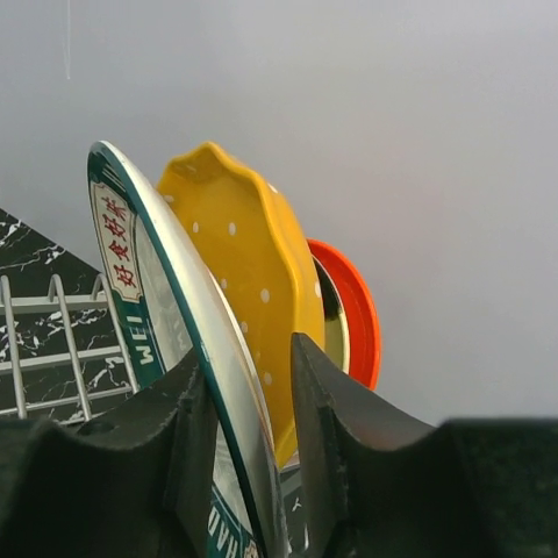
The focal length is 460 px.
axial distance tip to the yellow plate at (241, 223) = 88 millimeters
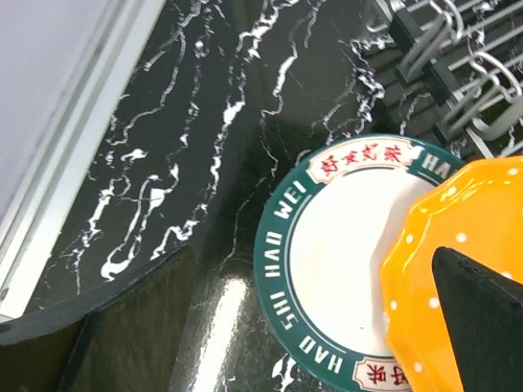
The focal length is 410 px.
axial distance tip to the teal-rimmed white plate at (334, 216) = 123 millimeters
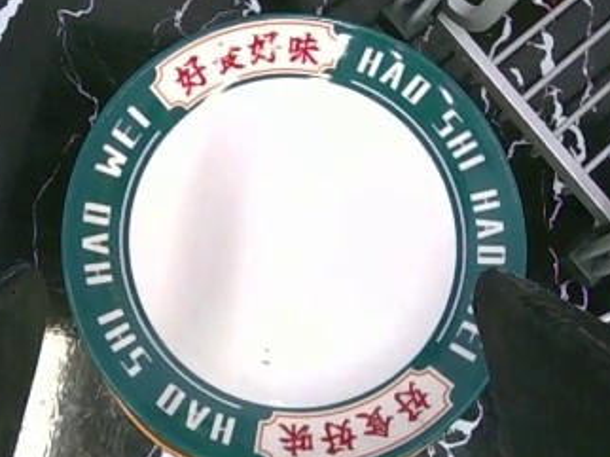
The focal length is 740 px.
axial distance tip to the green plate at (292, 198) = 134 millimeters
